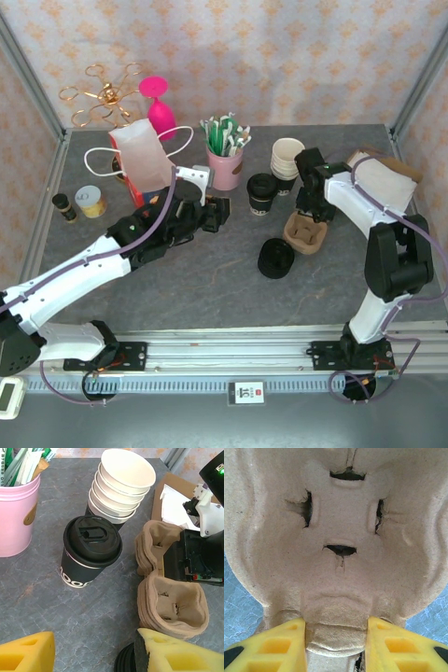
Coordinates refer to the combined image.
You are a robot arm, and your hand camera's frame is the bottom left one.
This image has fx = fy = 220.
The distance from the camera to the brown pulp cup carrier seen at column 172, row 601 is 15.9 in.
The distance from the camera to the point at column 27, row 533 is 13.9 in.
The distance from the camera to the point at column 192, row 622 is 14.4 in.
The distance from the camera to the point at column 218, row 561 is 10.7 in.
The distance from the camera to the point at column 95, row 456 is 25.1 in.
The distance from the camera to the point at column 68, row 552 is 11.7 in.
